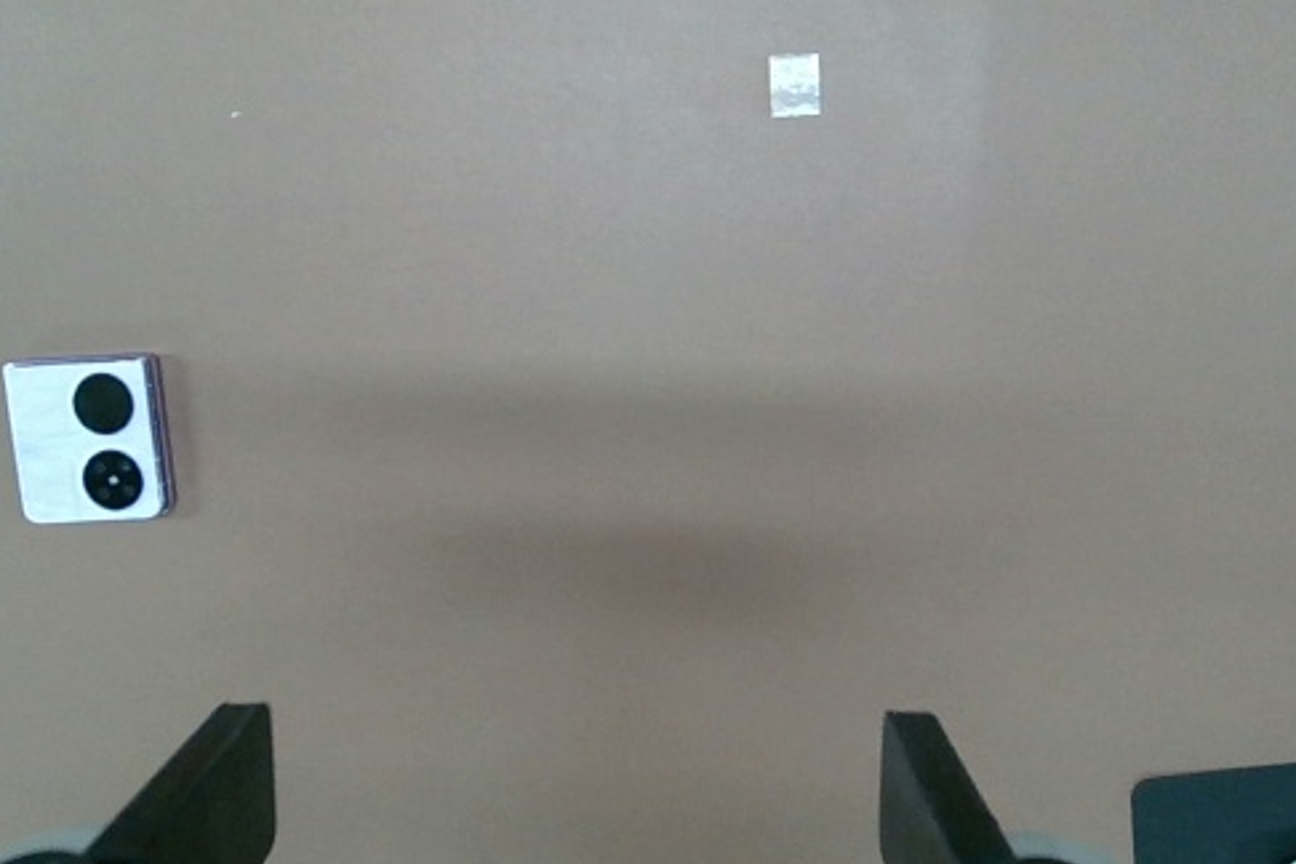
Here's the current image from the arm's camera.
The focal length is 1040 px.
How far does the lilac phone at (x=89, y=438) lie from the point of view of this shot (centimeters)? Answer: 52.3 centimeters.
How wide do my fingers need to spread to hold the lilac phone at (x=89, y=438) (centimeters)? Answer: 7.9 centimeters.
